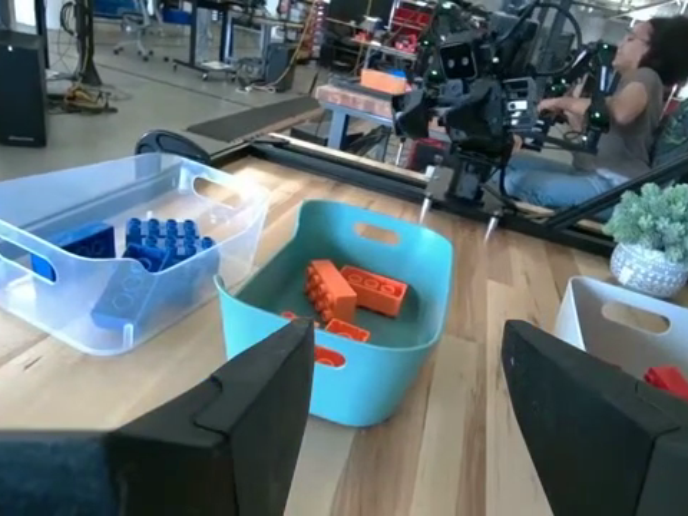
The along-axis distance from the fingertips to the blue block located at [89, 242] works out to 10.5 inches.
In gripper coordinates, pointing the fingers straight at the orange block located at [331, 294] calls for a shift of 1.8 inches to the left and 3.8 inches down.
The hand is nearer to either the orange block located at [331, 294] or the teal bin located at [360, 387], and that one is the teal bin.
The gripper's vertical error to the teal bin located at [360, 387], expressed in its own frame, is 4.3 inches down.
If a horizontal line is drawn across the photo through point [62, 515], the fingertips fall above it.
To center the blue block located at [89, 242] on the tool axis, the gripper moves 9.7 inches to the left and 2.4 inches down.
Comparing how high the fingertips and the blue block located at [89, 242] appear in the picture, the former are lower.
